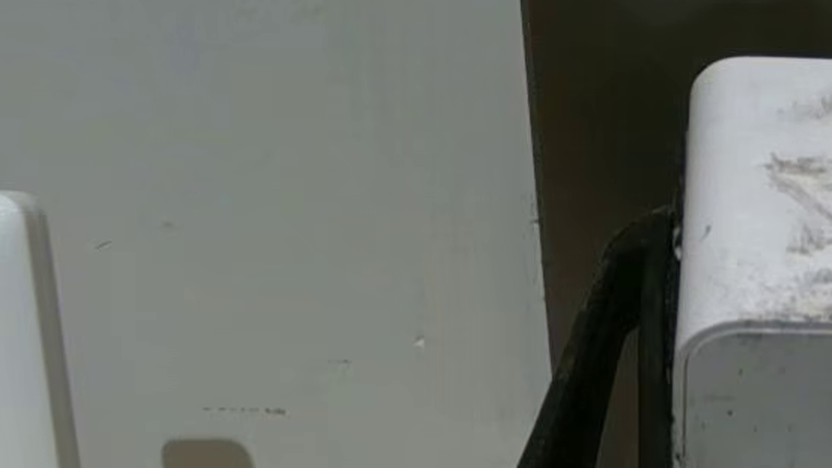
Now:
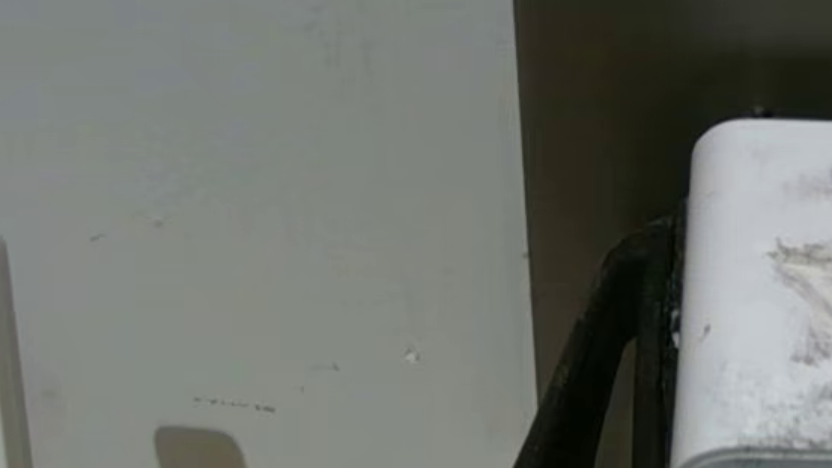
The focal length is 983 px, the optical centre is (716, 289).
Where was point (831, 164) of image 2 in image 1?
[821, 94]
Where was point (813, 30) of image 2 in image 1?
out of view
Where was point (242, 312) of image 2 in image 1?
[252, 310]
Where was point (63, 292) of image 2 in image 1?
[70, 305]
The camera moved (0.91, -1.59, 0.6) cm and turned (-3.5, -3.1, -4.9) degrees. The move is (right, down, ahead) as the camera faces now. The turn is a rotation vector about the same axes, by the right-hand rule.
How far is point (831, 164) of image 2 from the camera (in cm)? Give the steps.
Match in image 1: (821, 94)
Lens distortion: small
Corrected for the turn = (821, 94) rotated by (3.5, 3.1, 4.9) degrees = (896, 41)
Shift in y = 41 − 164 = -123 px
Pixels from centre = 41 − 289 = -248 px
Depth = (focal length × move down − pixels from centre × move ahead) / shift = (983 × (-1.59) − (-248) × 0.6) / (-123) = (-1562.97 − (-148.8)) / (-123) = -1414.17 / (-123) = 11.5 cm
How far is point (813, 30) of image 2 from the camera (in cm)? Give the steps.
Match in image 1: out of view, so can't triangulate
Estimated depth ≈ 11.6 cm
